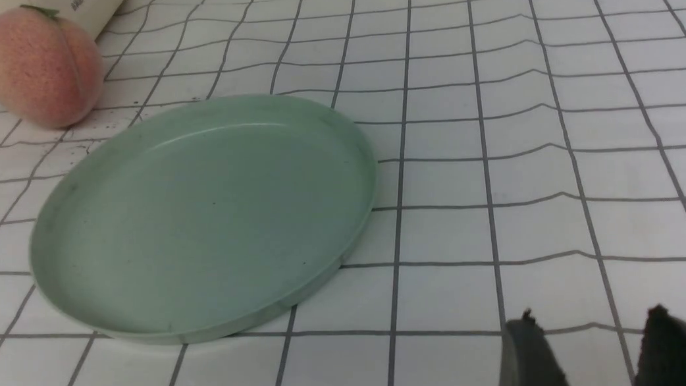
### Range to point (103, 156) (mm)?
372

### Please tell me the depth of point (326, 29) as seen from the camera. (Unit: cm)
49.4

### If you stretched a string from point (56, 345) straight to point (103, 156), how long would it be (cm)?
12.7

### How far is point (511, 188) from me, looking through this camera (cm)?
32.0

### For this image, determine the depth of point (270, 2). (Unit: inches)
21.7

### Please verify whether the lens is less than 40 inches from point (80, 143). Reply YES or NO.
YES

